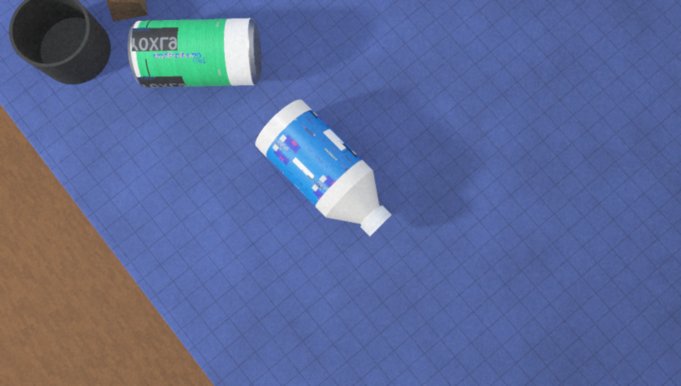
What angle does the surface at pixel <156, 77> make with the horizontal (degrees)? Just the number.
65
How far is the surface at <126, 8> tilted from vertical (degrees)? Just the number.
0
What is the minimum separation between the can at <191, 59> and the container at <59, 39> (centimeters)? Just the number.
4
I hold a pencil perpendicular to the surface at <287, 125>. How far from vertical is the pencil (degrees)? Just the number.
1
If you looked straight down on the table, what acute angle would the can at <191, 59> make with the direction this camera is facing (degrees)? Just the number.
88
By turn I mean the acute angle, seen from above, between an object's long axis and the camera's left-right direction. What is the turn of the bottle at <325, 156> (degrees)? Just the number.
45
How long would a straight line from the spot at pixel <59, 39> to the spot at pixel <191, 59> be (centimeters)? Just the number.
17
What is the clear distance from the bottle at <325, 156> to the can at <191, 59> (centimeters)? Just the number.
5
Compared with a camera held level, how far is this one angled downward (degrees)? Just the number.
82
